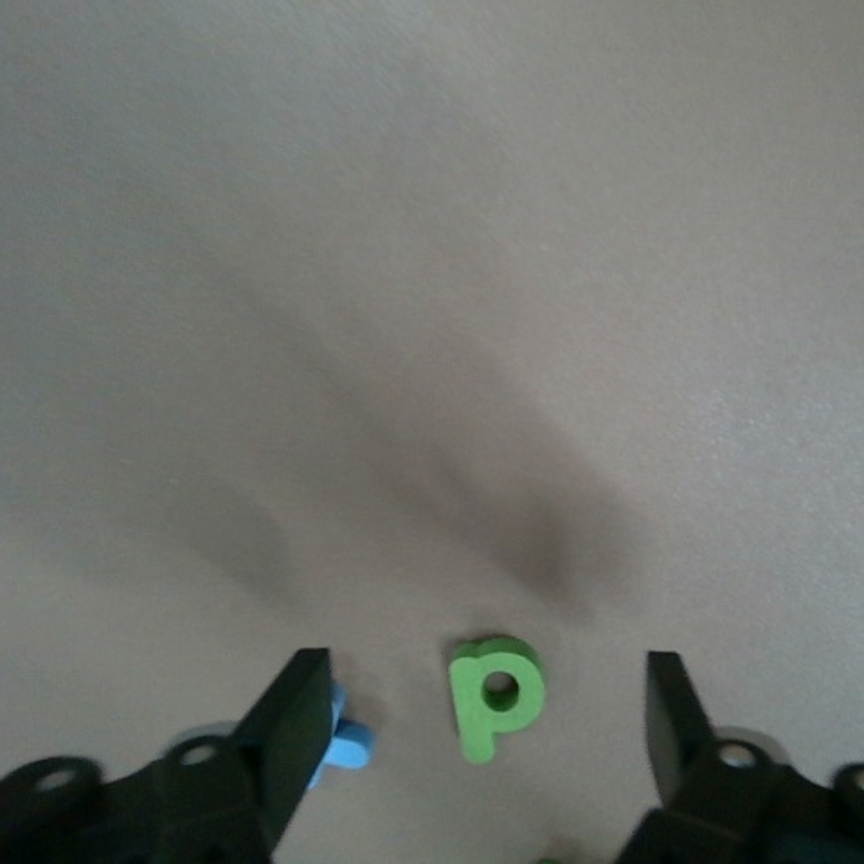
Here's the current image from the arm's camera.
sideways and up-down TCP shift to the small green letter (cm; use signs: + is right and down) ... -0.2, 1.2
